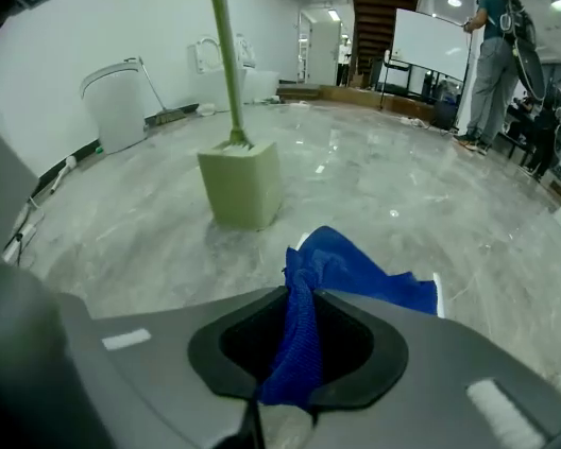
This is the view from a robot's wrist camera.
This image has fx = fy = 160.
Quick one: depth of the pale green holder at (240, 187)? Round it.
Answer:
I'd estimate 19 cm.
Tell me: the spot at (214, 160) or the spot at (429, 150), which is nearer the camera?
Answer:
Going with the spot at (214, 160).
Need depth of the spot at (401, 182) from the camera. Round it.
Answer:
The depth is 31 cm.
